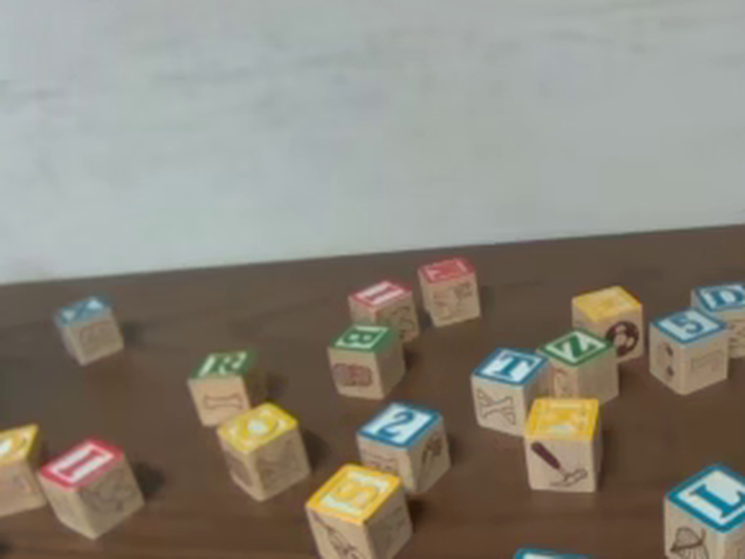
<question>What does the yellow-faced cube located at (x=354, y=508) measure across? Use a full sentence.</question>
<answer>The width across the yellow-faced cube located at (x=354, y=508) works out to 4.7 cm.</answer>
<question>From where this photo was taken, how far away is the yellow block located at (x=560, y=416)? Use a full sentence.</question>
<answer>From where the picture was taken, the yellow block located at (x=560, y=416) is about 36.9 cm away.</answer>
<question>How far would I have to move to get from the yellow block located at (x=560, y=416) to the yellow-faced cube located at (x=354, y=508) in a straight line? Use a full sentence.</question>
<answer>A string stretched from the yellow block located at (x=560, y=416) to the yellow-faced cube located at (x=354, y=508) would measure 9.9 cm.</answer>
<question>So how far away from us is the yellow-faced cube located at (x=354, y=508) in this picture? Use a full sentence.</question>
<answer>The yellow-faced cube located at (x=354, y=508) sits 33.5 cm from the camera.</answer>
